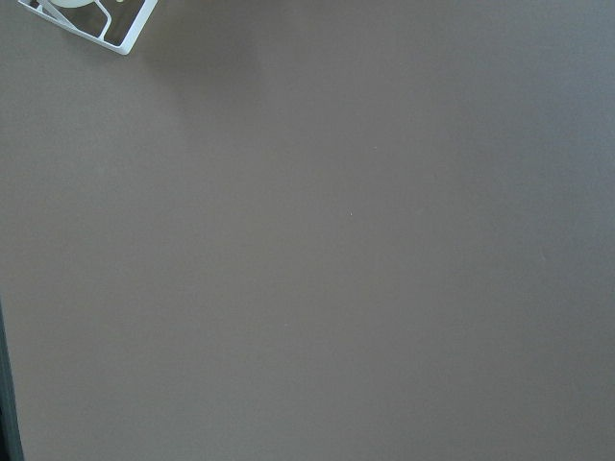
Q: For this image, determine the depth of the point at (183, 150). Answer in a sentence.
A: The depth of the point at (183, 150) is 0.423 m.
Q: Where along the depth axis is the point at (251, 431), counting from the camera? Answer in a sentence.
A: The scene depth at the point at (251, 431) is 0.384 m.
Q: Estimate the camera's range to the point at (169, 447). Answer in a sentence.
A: The range from the camera to the point at (169, 447) is 0.389 m.
